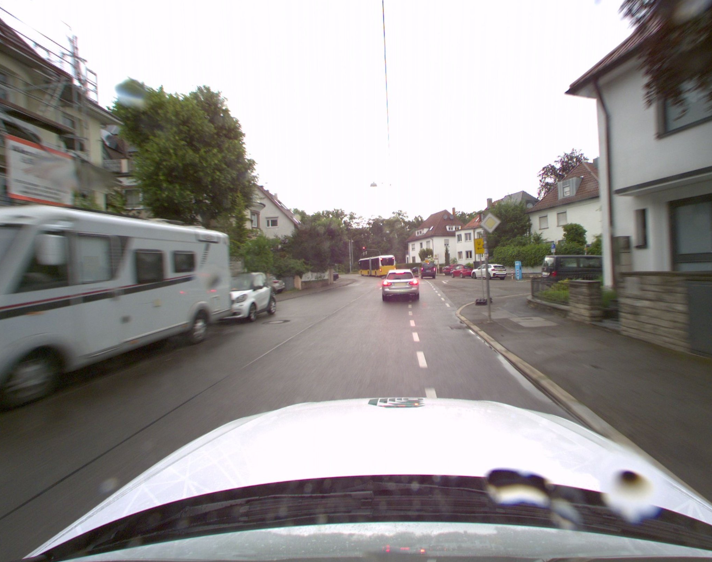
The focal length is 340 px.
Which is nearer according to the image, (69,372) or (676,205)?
(69,372)

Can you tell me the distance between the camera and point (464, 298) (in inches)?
622

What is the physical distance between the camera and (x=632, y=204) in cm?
803

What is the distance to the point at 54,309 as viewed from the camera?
15.8 feet

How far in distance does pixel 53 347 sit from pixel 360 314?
26.2 feet

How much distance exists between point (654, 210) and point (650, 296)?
368 centimetres

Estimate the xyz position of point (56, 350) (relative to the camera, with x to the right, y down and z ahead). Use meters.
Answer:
(-4.03, 0.92, 5.09)

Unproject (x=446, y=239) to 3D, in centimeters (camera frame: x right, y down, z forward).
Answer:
(1893, -846, 6726)

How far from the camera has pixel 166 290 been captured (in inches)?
275

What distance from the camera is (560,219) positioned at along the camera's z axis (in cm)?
3456

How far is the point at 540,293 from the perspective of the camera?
10.5 m

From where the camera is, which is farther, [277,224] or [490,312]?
[277,224]

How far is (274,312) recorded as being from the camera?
13.3 meters

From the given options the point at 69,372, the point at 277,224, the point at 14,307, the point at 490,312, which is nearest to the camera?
the point at 14,307

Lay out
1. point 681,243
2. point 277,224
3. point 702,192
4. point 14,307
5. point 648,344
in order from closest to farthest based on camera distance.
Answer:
point 14,307 → point 648,344 → point 702,192 → point 681,243 → point 277,224

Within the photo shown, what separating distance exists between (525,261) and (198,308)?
33.2 m

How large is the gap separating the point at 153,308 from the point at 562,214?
1529 inches

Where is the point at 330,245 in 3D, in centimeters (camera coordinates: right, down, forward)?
(-256, -380, 3687)

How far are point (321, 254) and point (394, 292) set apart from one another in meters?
18.4

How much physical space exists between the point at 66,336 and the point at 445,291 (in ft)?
56.3

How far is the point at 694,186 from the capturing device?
665 cm

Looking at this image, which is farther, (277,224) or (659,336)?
(277,224)

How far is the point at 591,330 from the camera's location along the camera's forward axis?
683cm
